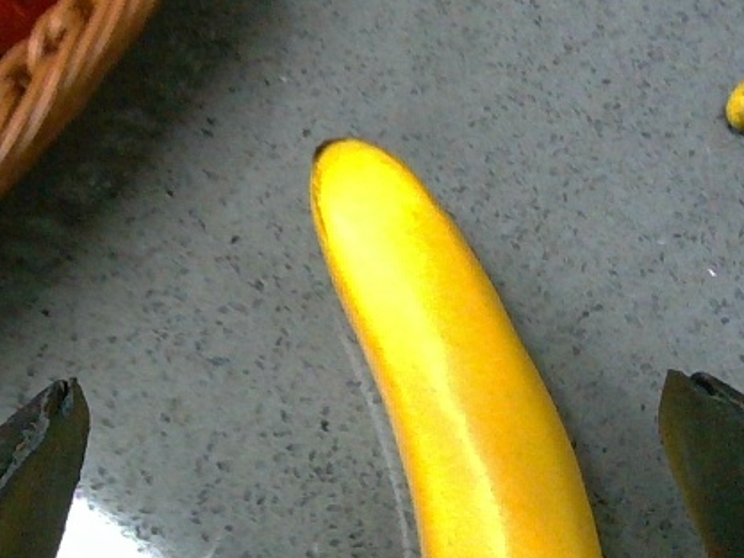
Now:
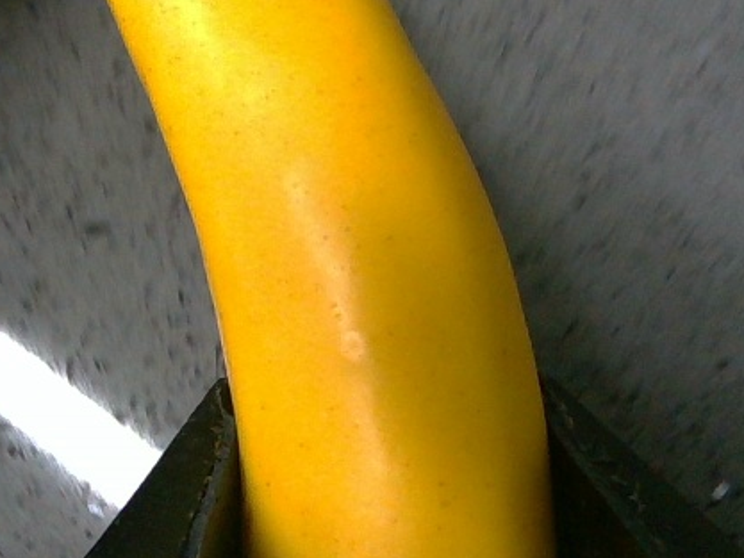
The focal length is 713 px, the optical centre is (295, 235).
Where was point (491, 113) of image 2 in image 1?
[510, 283]
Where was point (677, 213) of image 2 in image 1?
[647, 362]
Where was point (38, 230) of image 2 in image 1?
[174, 360]
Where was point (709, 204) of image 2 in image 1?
[670, 356]
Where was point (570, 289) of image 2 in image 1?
[570, 417]
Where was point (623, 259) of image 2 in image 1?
[609, 396]
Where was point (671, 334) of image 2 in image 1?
[645, 453]
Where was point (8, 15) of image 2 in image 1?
[151, 195]
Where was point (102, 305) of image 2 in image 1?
[224, 420]
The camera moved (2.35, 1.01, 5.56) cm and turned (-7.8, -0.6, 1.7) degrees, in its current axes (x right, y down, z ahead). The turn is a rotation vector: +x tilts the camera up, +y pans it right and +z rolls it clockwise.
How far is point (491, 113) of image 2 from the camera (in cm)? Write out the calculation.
Same point in image 1: (510, 283)
Lens distortion: small
Corrected for the turn = (510, 283) rotated by (7.8, 0.6, -1.7) degrees = (518, 179)
Parallax in y = 179 - 113 = 66 px
Pixels from centre = 179 - 235 = -56 px
Depth = (focal length * move down - pixels from centre * move ahead) / parallax = (713 * 1.01 - (-56) * 5.56) / 66 = (720.13 - (-311.36)) / 66 = 1031.49 / 66 = 15.6 cm
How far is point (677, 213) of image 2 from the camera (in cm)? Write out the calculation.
Same point in image 1: (647, 362)
Lens distortion: small
Corrected for the turn = (647, 362) rotated by (7.8, 0.6, -1.7) degrees = (654, 254)
Parallax in y = 254 - 213 = 41 px
Pixels from centre = 254 - 235 = 19 px
Depth = (focal length * move down - pixels from centre * move ahead) / parallax = (713 * 1.01 - 19 * 5.56) / 41 = (720.13 - 105.64) / 41 = 614.49 / 41 = 15.0 cm
